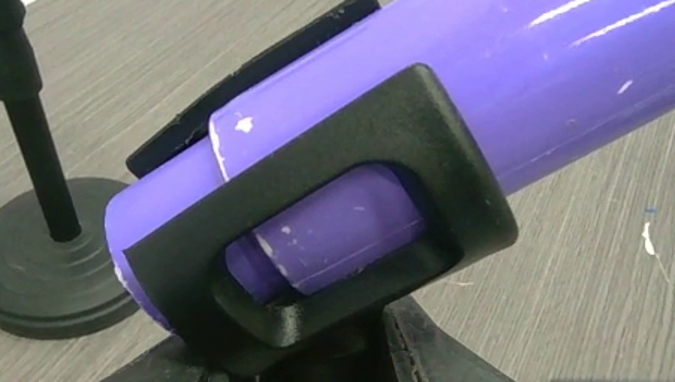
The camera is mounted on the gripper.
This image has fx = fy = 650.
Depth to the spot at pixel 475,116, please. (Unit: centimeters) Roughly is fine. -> 8
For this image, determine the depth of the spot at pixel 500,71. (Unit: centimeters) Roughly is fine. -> 8
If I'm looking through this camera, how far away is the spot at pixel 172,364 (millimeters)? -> 89
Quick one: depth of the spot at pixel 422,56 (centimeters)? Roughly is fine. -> 8
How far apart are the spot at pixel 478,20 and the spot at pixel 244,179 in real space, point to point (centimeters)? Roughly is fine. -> 3
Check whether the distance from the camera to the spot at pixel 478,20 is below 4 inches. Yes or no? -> yes
